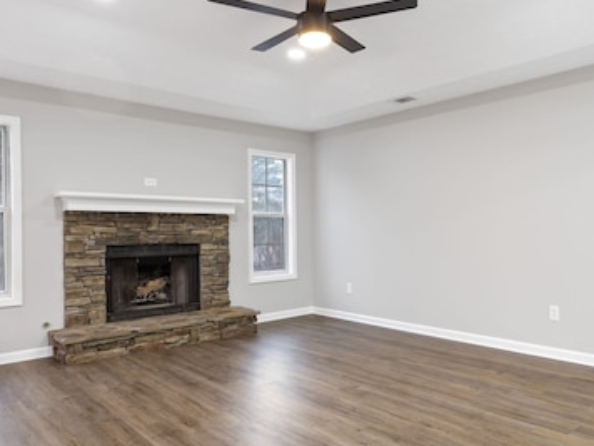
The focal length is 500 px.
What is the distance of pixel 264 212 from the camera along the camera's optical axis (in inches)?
270

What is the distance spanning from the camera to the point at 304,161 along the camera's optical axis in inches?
280

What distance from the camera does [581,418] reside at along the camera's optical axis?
298cm

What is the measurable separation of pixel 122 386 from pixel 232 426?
51.9 inches

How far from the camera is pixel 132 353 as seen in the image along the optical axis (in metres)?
5.07

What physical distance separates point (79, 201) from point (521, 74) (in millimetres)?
4382

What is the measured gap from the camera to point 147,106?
5.75 metres

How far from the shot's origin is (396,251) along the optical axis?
591 cm

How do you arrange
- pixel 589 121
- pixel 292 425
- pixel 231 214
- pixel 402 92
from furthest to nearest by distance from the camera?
pixel 231 214 > pixel 402 92 > pixel 589 121 > pixel 292 425

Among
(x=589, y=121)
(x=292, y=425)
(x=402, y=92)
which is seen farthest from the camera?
(x=402, y=92)

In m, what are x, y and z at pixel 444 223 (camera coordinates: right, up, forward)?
(1.65, 0.00, 5.35)

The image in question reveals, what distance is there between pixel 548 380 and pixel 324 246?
145 inches

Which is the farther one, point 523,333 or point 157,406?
point 523,333

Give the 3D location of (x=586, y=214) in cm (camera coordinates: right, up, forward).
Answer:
(257, 7, 417)

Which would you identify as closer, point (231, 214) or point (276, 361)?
point (276, 361)

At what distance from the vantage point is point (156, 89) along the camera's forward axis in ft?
16.7

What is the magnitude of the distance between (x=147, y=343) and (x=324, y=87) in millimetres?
3393

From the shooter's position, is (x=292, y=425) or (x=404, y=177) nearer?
(x=292, y=425)

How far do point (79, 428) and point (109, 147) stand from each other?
3.14 m

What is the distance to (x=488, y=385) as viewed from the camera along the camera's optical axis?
146 inches

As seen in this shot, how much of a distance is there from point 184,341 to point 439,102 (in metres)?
3.78

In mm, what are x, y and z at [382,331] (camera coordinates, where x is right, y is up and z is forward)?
(1036, -1287, 5797)

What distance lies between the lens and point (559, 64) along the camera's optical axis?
13.2 ft
